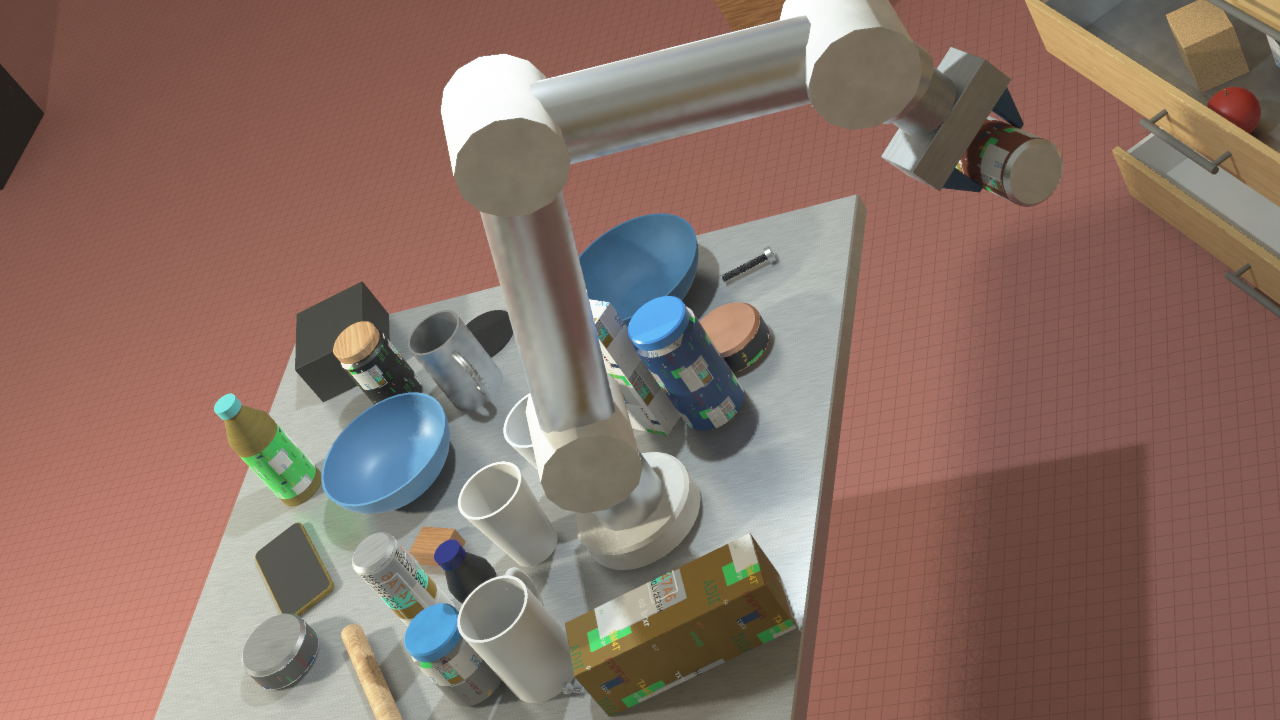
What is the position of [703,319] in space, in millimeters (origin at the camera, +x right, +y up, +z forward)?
(72, 46, 2204)

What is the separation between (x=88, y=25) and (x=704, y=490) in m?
3.85

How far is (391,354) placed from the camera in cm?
237.4

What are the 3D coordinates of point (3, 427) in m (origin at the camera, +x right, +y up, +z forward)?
(-1.359, -0.144, 4.143)

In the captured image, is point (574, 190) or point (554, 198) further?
point (574, 190)

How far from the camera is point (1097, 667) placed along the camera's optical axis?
245.9 cm

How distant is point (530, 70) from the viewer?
1764 mm

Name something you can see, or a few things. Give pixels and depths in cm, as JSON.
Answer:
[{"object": "jar", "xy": [374, 363], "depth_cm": 235.7}, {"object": "bowl", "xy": [387, 454], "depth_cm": 235.7}]

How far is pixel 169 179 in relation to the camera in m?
4.55

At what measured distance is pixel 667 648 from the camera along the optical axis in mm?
1869

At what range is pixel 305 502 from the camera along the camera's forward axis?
2.38m

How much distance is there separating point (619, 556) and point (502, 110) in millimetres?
545

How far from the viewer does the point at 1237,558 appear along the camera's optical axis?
2.47 meters

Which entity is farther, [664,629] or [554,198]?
[664,629]

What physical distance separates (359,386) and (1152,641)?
1044 mm

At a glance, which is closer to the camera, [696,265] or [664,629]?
[664,629]

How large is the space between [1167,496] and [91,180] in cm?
303.3

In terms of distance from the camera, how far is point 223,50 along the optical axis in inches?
192.19
